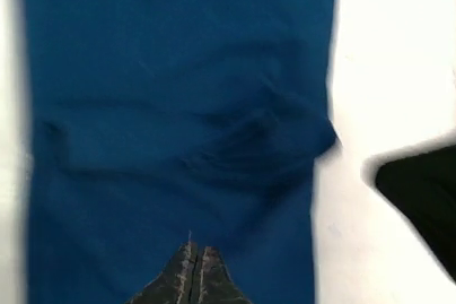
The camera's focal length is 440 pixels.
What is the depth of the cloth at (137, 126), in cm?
28.7
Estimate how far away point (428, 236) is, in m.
0.197
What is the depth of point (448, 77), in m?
0.388
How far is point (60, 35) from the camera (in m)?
0.276
